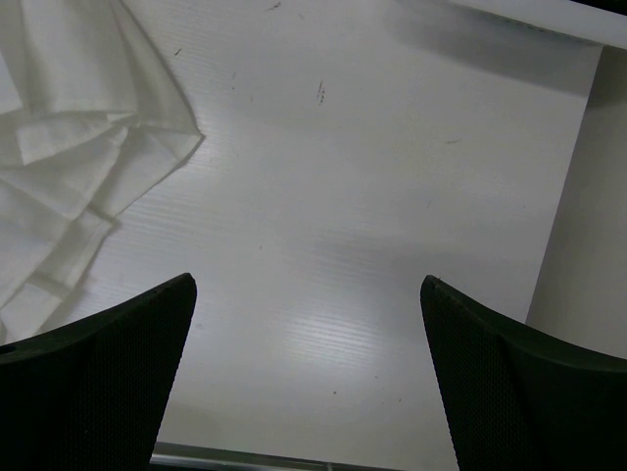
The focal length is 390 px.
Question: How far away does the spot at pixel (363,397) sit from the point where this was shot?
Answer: Roughly 14.3 inches.

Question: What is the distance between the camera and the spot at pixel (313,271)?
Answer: Roughly 13.4 inches.

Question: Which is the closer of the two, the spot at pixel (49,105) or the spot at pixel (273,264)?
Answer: The spot at pixel (49,105).

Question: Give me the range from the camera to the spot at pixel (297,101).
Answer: Roughly 12.5 inches.

